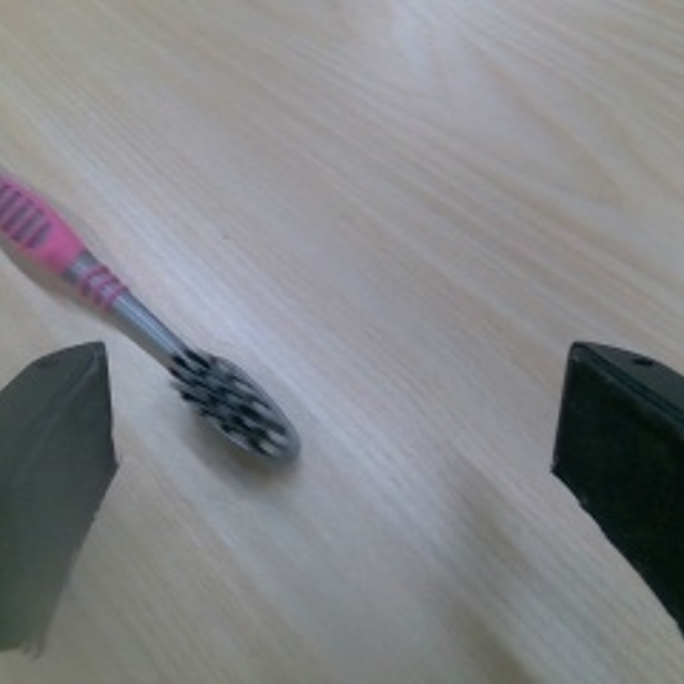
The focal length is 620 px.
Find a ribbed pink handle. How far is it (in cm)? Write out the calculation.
Position in the image: (21, 215)
Endpoints: (14, 244), (48, 206)
Apparent size = sqrt((48 - 14)^2 + (244 - 206)^2) = 51 px
Actual size ≈ 1.3 cm
Depth = focal length * actual size / apparent size = 620 * 1.3 / 51 = 15.8 cm
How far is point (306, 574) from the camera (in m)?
0.12
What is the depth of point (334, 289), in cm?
15.3
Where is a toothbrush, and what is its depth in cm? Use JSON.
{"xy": [215, 386], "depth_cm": 13.4}
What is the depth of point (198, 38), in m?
0.20
